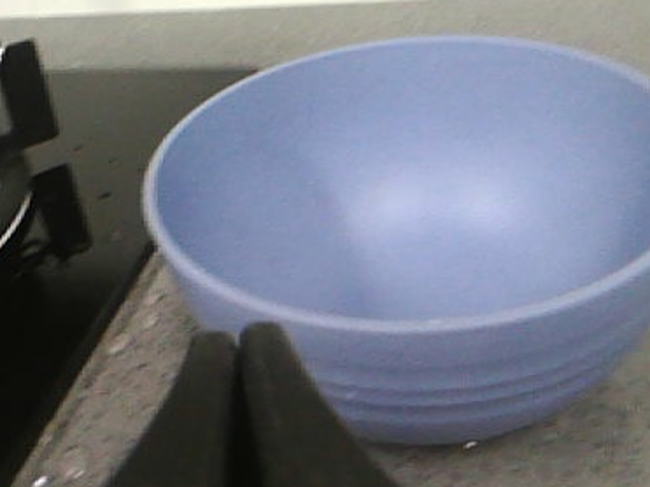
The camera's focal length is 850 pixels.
**How long would a straight line from the surface at (90, 51) to the surface at (258, 375) be? Use centimeters.**
The 3D distance between the surface at (90, 51) and the surface at (258, 375) comes to 45.8 cm.

**How far into the scene is the surface at (631, 328), counting from the camera? Use centimeters.**
In camera coordinates, the surface at (631, 328) has a depth of 20.3 cm.

**From this vantage point, how far off is the surface at (90, 51)? Use centimeters.**
The distance from the camera to the surface at (90, 51) is 51.4 cm.

**Please report the distance between the lens and the surface at (314, 414). Use centimeters.**
From the viewpoint of this photo, the surface at (314, 414) is 9.1 cm away.

**What's the distance to the surface at (258, 375) from the camera position? Use centimeters.**
Seen from the camera, the surface at (258, 375) lies at a depth of 9.8 cm.

**Now find how far the surface at (314, 414) is from the surface at (631, 328). Use centimeters.**
Straight-line distance, the surface at (631, 328) to the surface at (314, 414): 13.1 cm.

**I want to know how far the surface at (116, 337) is from the camera. Use centimeters.**
In camera coordinates, the surface at (116, 337) has a depth of 29.9 cm.

